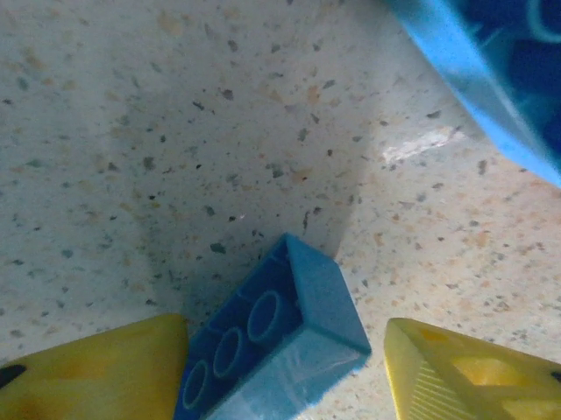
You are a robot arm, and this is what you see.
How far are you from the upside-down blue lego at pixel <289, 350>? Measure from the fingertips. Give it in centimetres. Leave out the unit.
2.3
